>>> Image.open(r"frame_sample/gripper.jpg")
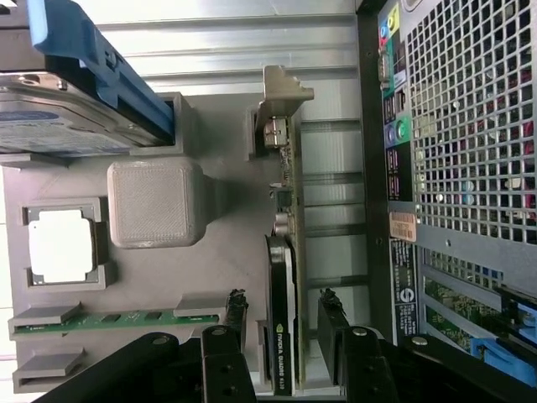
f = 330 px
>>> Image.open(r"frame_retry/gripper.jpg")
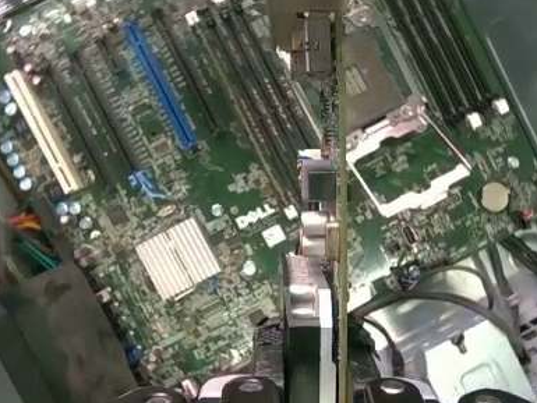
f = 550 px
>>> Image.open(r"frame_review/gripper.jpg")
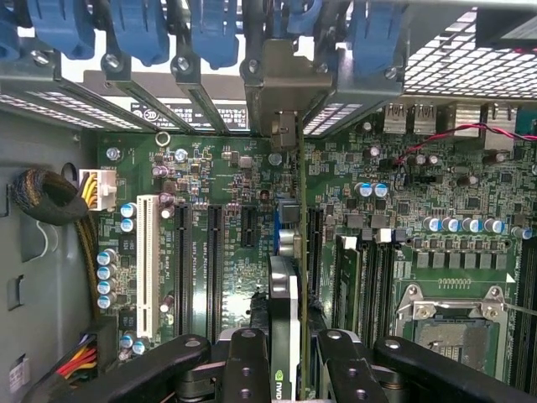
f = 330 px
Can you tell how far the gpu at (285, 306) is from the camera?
Around 13.1 cm.
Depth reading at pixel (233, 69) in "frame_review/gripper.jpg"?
Looks like 9.5 cm.
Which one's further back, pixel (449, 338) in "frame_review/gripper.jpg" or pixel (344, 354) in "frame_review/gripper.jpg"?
Pixel (449, 338) in "frame_review/gripper.jpg" sits farther back.
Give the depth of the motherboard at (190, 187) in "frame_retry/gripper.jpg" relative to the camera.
That's 37.2 cm.
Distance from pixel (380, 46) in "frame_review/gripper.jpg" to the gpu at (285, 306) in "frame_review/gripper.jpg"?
Around 9.6 cm, point to point.
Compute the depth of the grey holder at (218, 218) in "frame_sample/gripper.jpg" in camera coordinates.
Approximately 24.5 cm.
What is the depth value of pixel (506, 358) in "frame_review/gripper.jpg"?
Depth: 22.0 cm.
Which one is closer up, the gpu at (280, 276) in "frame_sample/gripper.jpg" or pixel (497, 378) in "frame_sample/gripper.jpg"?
pixel (497, 378) in "frame_sample/gripper.jpg"
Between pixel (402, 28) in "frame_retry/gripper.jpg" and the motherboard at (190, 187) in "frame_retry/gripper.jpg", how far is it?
17.8 cm or so.
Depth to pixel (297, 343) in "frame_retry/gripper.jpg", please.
Approximately 13.0 cm.
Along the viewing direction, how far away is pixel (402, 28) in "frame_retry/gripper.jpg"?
The camera is 36.2 cm from pixel (402, 28) in "frame_retry/gripper.jpg".
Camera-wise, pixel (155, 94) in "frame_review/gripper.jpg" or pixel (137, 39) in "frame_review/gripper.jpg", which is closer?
It looks like pixel (137, 39) in "frame_review/gripper.jpg" is nearer.
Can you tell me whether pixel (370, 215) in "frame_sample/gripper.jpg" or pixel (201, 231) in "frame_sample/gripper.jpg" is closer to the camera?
Pixel (201, 231) in "frame_sample/gripper.jpg" is nearer the lens.
